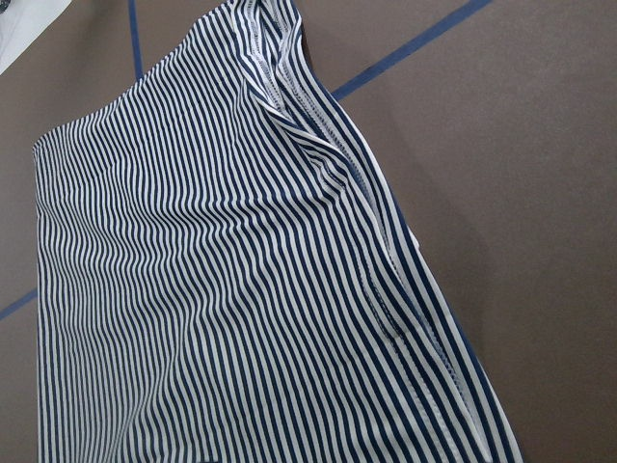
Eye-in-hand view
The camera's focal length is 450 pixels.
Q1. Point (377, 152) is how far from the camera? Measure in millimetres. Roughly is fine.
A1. Approx. 278mm.

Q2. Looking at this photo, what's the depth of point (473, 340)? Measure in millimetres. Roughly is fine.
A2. Approx. 216mm.

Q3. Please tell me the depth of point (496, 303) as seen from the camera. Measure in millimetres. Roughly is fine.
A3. Approx. 216mm.

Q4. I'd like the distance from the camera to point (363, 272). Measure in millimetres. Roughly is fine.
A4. Approx. 240mm.

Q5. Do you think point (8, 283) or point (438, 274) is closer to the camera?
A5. Point (438, 274).

